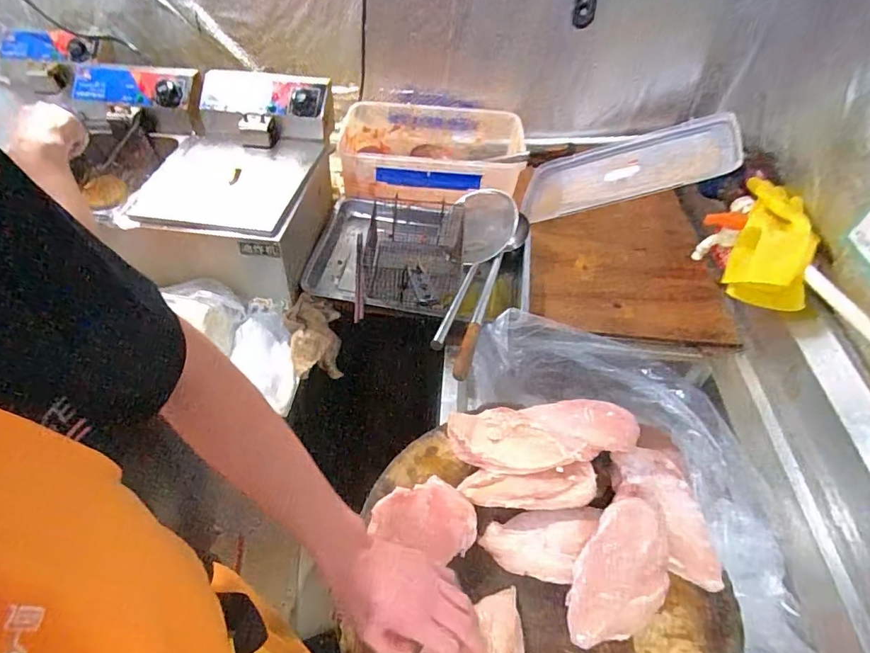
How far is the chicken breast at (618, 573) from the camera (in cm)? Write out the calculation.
Edge pixels: (630, 497), (592, 648)
True span ≈ 17.1 cm
Span in the image = √((630 − 592)² + (648 − 497)²) = 156 px
Focal length ≈ 480 px
Distance = focal length × true span ÷ span in the image = 480 × 17.1 ÷ 156 = 52.6 cm
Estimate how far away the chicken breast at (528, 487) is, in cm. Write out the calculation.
Edge pixels: (459, 491), (597, 480)
True span ≈ 17.5 cm
Span in the image = √((597 − 459)² + (491 − 480)²) = 138 px
Distance = focal length × true span ÷ span in the image = 480 × 17.5 ÷ 138 = 60.9 cm
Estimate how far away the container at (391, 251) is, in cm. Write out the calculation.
Edge pixels: (303, 271), (464, 270)
True span ≈ 33.3 cm
Span in the image = √((464 − 303)² + (271 − 270)²) = 161 px
Distance = focal length × true span ÷ span in the image = 480 × 33.3 ÷ 161 = 99.3 cm
